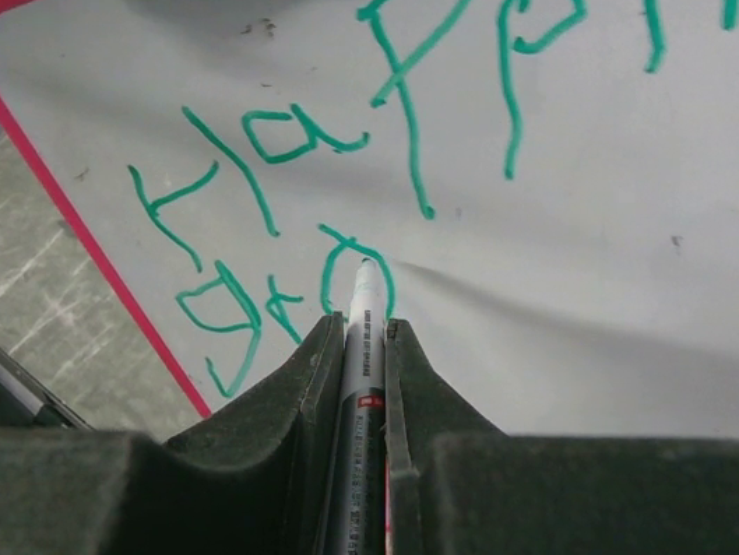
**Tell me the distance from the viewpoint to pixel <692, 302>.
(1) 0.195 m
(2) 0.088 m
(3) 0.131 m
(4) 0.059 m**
(1) 0.195 m

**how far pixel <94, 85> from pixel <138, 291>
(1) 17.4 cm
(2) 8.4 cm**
(2) 8.4 cm

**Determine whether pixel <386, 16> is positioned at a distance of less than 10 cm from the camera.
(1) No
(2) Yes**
(1) No

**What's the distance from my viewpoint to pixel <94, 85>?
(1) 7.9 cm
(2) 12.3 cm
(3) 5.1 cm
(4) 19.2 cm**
(4) 19.2 cm

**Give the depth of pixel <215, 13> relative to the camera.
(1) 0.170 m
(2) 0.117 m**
(1) 0.170 m

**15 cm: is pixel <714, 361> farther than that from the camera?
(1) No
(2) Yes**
(2) Yes

